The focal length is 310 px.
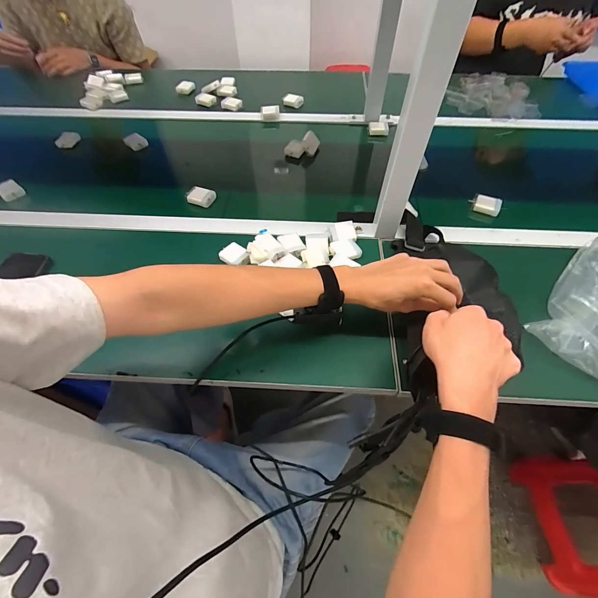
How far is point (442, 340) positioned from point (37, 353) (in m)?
0.377

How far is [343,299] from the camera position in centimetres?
41.8

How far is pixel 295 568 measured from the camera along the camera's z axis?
0.508 metres

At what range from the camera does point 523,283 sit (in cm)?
56.5

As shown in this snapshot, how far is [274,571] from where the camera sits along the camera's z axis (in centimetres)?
45.9

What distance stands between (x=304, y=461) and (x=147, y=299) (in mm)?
435

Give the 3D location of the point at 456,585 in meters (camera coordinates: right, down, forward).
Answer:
(0.111, 0.203, 0.221)

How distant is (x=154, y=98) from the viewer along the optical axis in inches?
38.95

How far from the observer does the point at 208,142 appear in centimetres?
85.9

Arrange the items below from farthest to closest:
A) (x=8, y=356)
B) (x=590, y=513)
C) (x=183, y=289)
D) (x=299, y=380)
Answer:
1. (x=590, y=513)
2. (x=299, y=380)
3. (x=183, y=289)
4. (x=8, y=356)

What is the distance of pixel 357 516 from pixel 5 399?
3.477ft

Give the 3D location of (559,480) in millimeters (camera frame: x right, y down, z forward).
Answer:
(731, 508, 873)

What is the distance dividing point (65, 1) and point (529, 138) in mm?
1581

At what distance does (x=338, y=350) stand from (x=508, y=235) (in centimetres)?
42.6

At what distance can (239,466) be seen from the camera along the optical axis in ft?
1.890

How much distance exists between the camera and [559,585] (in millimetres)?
866

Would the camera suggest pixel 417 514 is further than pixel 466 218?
No

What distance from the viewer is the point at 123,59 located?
1204mm

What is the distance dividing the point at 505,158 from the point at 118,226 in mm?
1494

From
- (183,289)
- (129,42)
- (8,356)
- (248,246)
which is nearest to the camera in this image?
(8,356)

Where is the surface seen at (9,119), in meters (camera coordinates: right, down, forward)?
(-0.845, -0.523, 0.906)

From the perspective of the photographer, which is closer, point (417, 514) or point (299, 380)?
point (417, 514)

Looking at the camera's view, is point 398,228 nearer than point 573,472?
Yes
